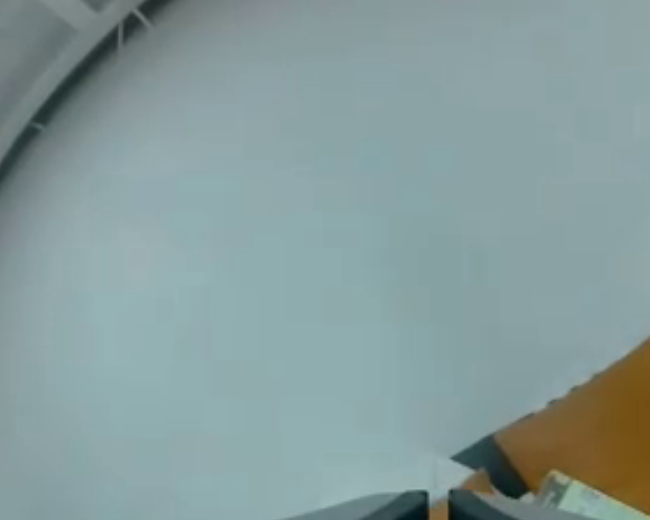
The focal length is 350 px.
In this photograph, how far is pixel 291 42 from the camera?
3.785 ft

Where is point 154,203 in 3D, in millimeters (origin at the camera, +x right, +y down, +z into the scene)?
(-588, -201, 1241)

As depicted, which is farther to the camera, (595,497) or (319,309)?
(319,309)

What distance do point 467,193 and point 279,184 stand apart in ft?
1.739

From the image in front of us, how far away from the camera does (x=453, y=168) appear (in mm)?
880

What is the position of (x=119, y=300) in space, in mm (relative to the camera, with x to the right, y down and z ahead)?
(-730, 121, 1238)

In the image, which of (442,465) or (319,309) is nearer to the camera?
(442,465)

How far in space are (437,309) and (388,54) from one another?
2.559 ft

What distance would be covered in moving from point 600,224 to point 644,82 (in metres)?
0.494

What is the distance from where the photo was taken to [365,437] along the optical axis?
840mm

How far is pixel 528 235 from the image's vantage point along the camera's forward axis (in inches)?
30.54

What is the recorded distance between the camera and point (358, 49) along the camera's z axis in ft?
3.458

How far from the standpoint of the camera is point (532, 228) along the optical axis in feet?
2.539

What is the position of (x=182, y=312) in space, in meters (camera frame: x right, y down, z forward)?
(-0.448, 0.151, 1.115)

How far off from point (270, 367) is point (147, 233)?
65.0 centimetres

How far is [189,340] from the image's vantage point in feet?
3.573

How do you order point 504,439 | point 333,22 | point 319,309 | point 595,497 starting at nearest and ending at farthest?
point 595,497, point 504,439, point 319,309, point 333,22

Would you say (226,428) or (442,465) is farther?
(226,428)

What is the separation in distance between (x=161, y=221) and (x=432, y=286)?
2.998ft

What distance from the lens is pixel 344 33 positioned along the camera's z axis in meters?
1.086

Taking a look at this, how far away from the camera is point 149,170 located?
50.43 inches

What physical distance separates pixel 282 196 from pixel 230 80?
0.509 m

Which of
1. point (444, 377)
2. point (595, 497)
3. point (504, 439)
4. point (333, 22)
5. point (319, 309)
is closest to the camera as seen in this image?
point (595, 497)
